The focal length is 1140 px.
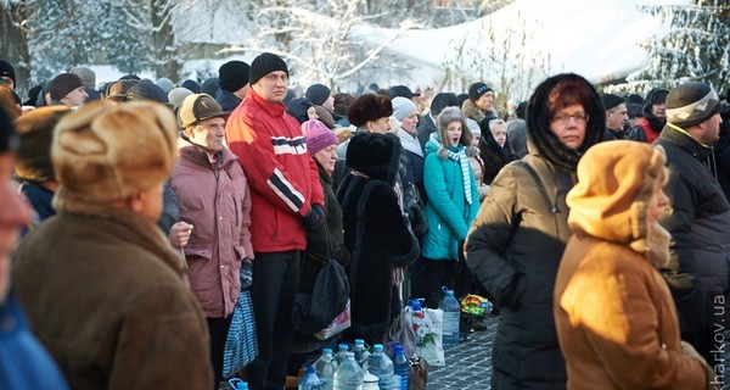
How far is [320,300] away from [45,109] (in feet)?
12.1

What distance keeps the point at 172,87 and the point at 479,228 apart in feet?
30.7

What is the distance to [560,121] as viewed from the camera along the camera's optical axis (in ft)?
17.1

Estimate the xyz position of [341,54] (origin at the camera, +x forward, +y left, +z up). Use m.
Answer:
(30.19, 0.63, 3.72)

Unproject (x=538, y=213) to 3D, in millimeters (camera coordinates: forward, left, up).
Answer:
(5070, -772, -84)

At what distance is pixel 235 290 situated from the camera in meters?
6.95

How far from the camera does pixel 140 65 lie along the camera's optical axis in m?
34.8

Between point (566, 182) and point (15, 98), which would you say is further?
point (15, 98)

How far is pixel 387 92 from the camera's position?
15.0 meters

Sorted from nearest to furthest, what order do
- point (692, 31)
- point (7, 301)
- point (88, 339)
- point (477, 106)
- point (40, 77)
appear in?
1. point (7, 301)
2. point (88, 339)
3. point (477, 106)
4. point (692, 31)
5. point (40, 77)

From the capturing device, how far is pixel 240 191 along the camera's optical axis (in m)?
7.17

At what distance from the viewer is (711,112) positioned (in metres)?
6.93

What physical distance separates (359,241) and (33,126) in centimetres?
440

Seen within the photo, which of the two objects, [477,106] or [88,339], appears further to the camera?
[477,106]

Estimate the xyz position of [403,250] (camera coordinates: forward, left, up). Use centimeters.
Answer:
(820, -28, -40)

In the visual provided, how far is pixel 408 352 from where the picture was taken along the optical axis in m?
8.48

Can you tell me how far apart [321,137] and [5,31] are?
16.6 metres

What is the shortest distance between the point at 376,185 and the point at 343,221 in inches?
17.7

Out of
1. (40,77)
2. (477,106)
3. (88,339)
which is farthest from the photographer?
(40,77)

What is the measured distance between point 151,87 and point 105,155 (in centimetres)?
645

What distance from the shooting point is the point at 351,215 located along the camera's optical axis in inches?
329

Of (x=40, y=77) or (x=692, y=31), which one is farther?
(x=40, y=77)

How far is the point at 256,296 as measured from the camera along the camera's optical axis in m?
7.47
